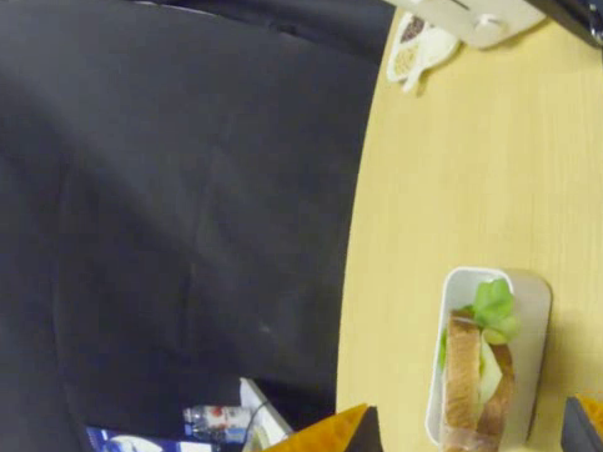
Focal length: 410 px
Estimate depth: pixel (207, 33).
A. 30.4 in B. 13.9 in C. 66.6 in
A
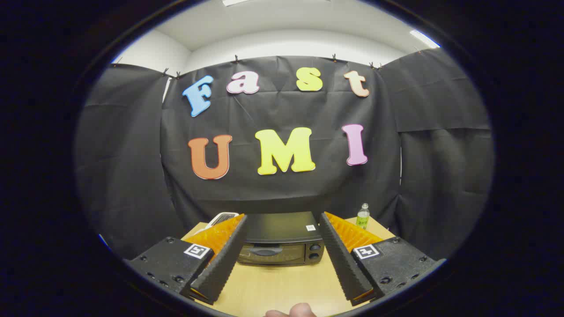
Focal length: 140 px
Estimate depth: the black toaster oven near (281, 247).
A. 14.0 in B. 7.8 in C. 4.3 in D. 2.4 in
A
